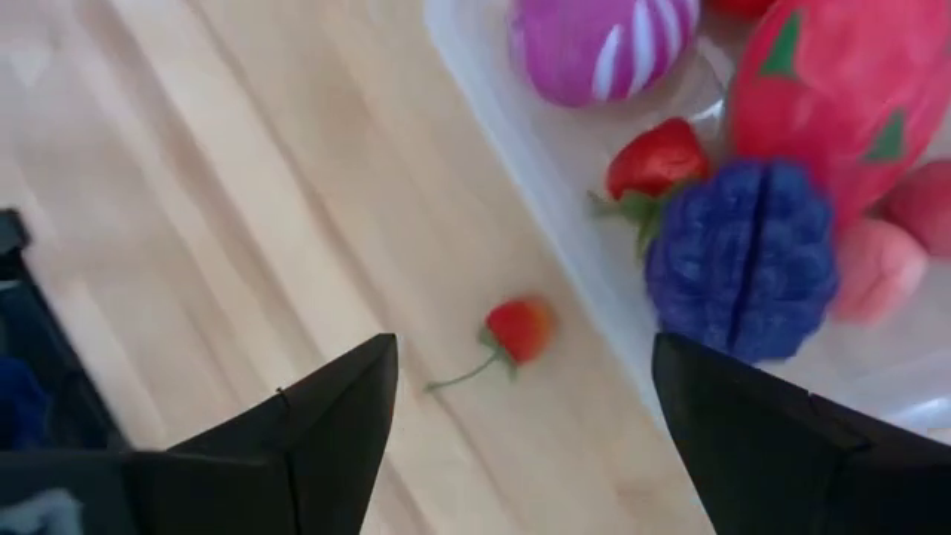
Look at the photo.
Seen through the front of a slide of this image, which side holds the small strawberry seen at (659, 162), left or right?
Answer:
right
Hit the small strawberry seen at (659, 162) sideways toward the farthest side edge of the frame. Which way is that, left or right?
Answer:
left
